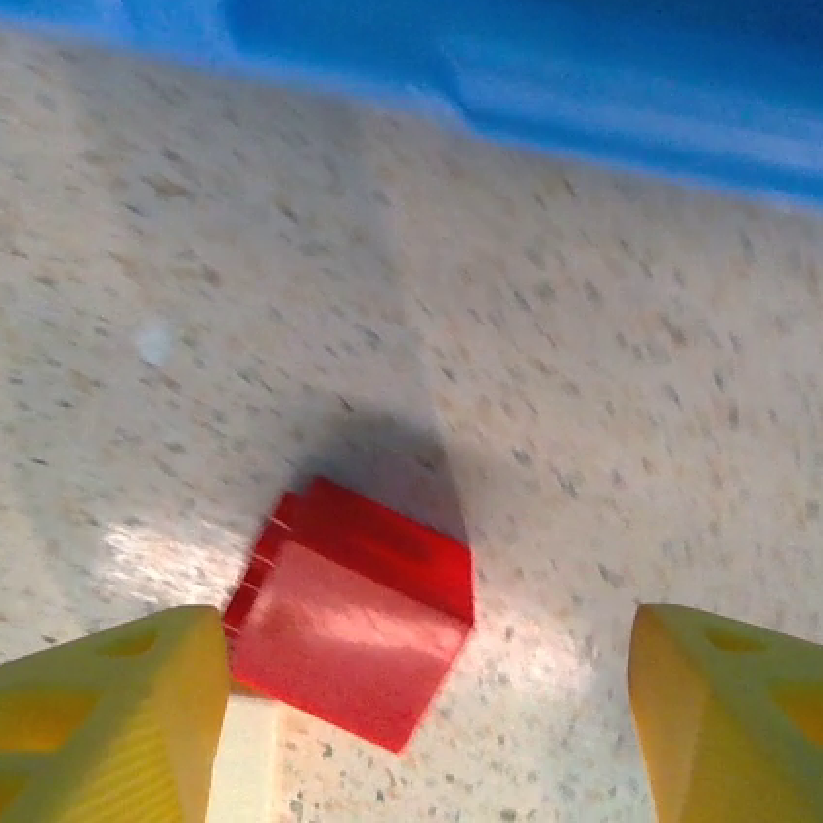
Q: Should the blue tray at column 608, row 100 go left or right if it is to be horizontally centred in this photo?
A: left
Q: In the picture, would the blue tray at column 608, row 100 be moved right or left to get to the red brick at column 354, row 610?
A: left
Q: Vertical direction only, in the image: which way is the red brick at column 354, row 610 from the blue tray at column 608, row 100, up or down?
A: down
